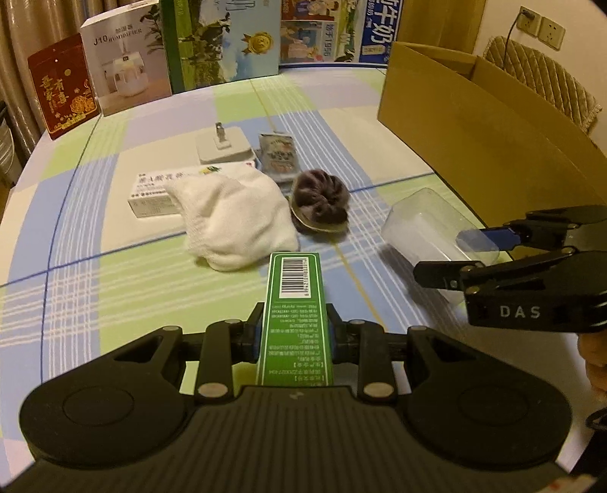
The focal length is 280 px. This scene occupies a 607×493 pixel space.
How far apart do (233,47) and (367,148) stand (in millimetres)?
295

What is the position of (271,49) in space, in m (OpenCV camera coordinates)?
(-0.044, -0.343, 0.425)

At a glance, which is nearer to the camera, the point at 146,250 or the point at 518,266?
the point at 518,266

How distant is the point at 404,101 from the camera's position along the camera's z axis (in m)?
0.318

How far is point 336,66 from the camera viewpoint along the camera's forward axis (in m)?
0.521

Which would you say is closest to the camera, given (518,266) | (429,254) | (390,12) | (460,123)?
(518,266)

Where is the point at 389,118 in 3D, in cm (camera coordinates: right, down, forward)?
(13.1, -17.3, 35.8)

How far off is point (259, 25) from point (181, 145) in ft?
0.863

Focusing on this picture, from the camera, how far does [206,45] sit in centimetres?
37.1

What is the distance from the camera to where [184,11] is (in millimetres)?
305

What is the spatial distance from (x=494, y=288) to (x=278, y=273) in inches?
4.41

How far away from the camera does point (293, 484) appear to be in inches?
1.36

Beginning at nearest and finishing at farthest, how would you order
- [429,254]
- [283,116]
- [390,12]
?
[429,254]
[283,116]
[390,12]

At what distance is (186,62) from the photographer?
0.380m

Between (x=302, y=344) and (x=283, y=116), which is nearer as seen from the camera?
(x=302, y=344)

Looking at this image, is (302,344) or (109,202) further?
(109,202)

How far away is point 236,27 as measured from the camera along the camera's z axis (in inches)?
14.41

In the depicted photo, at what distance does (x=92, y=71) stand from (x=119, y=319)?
0.400 meters

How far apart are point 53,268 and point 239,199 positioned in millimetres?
213

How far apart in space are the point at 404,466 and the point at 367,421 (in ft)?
0.049

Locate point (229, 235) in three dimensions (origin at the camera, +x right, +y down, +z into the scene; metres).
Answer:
(-0.049, -0.004, 0.203)

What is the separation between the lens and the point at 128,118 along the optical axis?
37.1cm

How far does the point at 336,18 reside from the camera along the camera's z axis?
1.410ft
